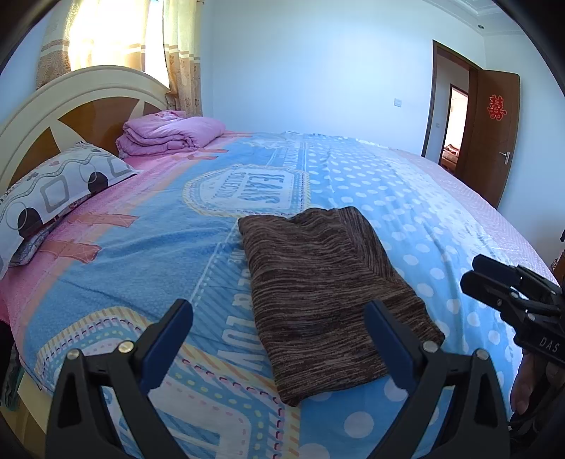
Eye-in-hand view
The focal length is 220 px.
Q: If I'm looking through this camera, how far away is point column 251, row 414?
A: 5.7 inches
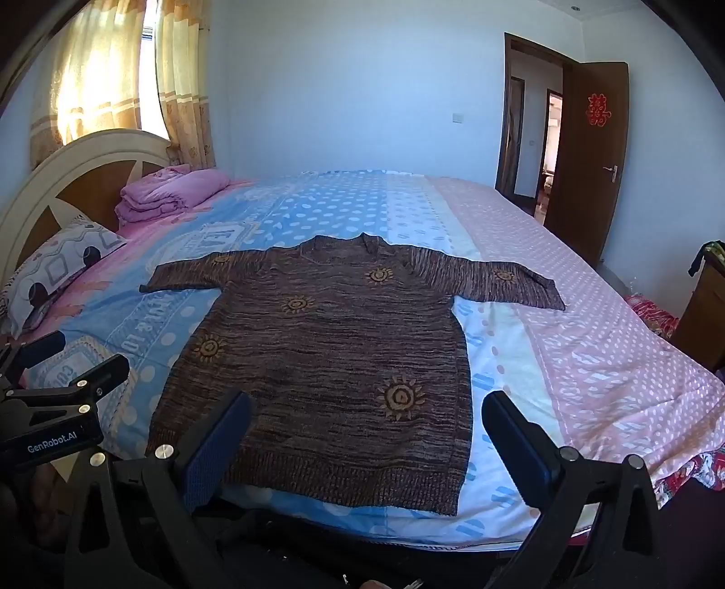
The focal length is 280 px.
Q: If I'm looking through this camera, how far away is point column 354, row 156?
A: 84.9 inches
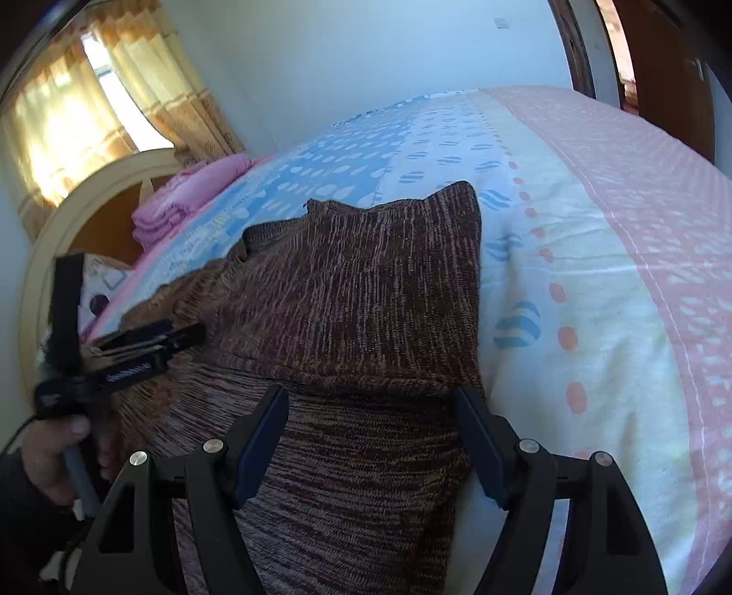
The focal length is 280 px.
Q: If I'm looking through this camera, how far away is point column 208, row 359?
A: 7.8 inches
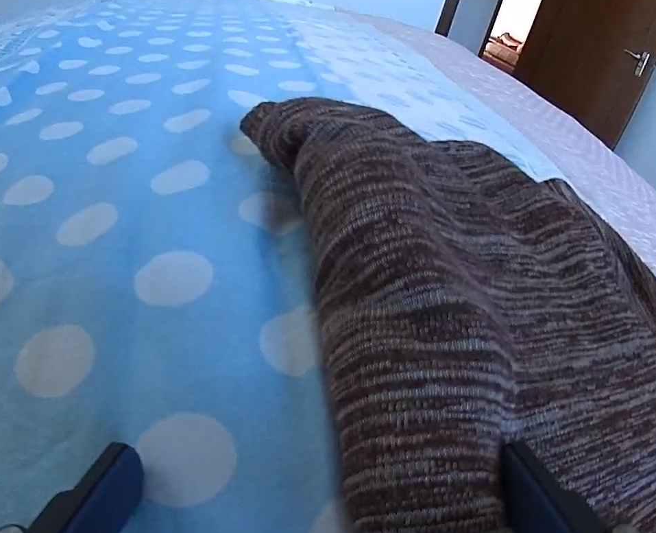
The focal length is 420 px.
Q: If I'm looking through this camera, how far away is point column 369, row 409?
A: 3.9 inches
